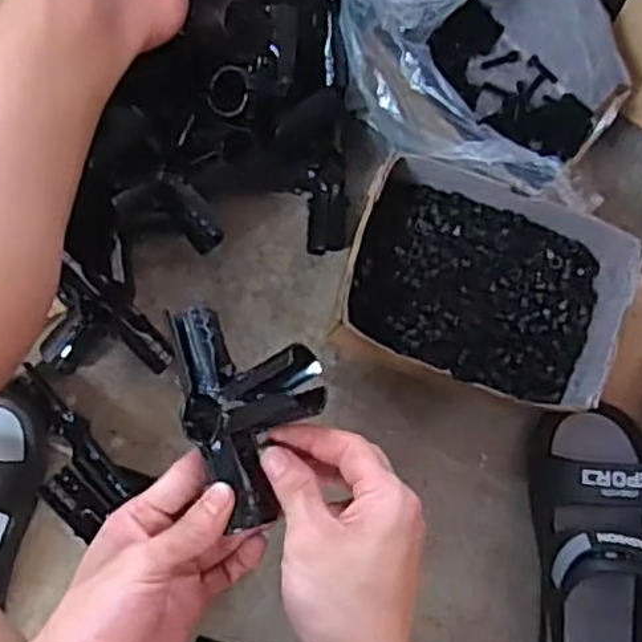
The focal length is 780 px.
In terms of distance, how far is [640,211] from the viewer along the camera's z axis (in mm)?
720

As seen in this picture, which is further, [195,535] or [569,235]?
[569,235]

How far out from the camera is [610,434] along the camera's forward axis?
664mm

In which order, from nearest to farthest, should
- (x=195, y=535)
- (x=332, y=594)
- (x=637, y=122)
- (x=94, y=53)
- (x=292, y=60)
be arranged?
(x=332, y=594)
(x=195, y=535)
(x=94, y=53)
(x=292, y=60)
(x=637, y=122)

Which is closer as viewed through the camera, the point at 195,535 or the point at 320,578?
the point at 320,578

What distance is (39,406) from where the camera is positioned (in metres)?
0.61

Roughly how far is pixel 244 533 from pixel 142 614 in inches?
3.32

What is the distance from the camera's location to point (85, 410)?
633mm

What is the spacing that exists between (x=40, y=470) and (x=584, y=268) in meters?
0.47

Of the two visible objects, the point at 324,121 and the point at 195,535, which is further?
the point at 324,121

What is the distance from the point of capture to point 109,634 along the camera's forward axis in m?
0.37

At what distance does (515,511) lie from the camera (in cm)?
65.5

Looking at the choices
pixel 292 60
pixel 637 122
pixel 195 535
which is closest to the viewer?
pixel 195 535

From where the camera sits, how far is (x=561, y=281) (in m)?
0.65

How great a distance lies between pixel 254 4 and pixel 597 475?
1.452ft

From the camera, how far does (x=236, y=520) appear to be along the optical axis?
42.1 centimetres

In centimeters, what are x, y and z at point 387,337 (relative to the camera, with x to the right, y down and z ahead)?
(5.1, 1.4, 60.5)

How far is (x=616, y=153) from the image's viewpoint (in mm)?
713

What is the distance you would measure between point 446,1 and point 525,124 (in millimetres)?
150

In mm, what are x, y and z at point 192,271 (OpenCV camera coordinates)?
(-106, -40, 650)

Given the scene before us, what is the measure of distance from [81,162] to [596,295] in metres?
0.41

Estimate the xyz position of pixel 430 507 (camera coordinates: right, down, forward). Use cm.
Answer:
(9.2, 15.8, 65.1)

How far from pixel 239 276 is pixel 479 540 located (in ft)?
0.99
